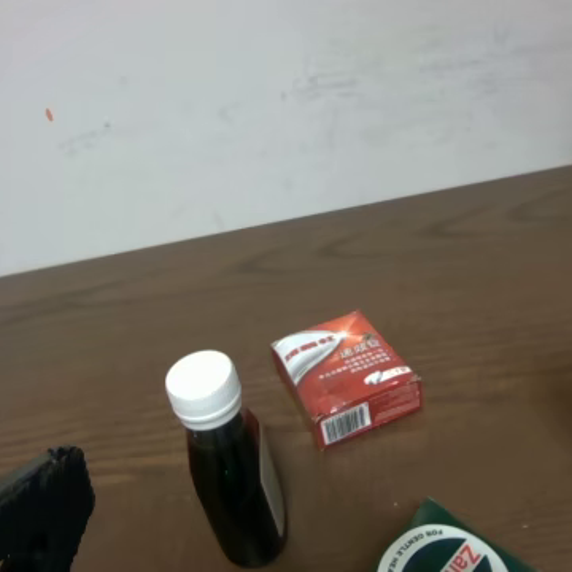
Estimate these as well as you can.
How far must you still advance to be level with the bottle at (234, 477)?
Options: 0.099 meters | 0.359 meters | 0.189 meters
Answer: 0.099 meters
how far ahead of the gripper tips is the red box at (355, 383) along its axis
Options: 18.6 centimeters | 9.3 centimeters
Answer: 18.6 centimeters
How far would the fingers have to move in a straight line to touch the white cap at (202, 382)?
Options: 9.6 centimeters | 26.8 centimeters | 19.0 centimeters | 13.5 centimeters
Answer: 13.5 centimeters
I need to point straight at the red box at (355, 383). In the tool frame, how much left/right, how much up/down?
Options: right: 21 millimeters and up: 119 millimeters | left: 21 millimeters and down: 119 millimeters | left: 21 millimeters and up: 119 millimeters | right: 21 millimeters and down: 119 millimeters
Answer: right: 21 millimeters and down: 119 millimeters
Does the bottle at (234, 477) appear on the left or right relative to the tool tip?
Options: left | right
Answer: left
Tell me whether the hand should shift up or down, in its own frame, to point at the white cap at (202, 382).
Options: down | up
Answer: down
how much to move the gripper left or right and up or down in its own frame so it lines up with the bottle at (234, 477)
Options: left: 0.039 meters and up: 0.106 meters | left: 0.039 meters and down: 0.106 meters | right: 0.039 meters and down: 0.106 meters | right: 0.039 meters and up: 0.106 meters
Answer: left: 0.039 meters and down: 0.106 meters
